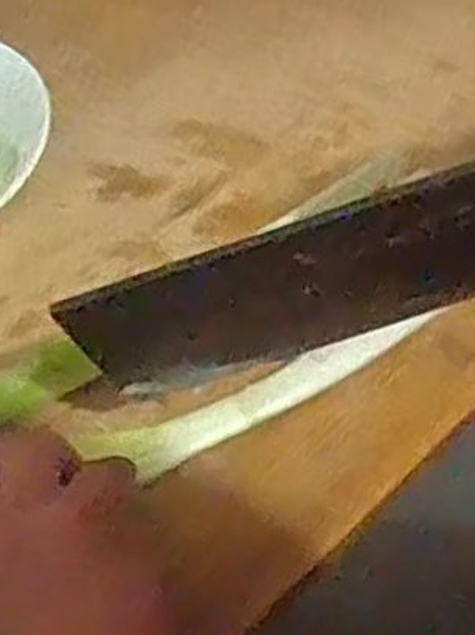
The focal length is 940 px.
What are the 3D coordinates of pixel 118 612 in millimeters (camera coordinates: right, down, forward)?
(-49, 121, 376)

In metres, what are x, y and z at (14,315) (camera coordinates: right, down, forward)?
(-0.121, -0.001, 0.507)

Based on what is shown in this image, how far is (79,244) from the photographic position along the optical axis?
0.538 m

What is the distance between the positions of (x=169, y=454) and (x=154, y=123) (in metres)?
0.256

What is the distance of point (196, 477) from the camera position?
42.8 cm

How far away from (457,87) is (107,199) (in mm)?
231

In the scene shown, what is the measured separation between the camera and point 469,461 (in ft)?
2.281

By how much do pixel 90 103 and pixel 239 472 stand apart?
30.1 cm

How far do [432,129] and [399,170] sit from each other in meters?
0.047

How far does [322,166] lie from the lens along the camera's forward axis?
1.908 ft

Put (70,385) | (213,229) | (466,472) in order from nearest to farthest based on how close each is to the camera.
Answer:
(70,385) < (213,229) < (466,472)

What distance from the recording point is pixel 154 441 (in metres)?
0.440

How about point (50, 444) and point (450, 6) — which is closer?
point (50, 444)

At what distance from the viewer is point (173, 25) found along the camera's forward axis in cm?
67.6

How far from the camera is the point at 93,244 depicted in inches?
21.17

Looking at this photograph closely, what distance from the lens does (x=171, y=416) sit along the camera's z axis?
0.450 meters

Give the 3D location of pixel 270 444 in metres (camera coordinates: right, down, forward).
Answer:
(0.016, 0.061, 0.447)

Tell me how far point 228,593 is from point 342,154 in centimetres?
29.4

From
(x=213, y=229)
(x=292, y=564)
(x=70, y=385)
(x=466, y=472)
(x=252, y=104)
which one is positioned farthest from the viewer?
(x=466, y=472)

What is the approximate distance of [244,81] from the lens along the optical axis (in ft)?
2.071

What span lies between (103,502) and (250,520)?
67mm

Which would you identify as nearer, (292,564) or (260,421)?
(292,564)

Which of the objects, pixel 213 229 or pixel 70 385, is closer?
pixel 70 385
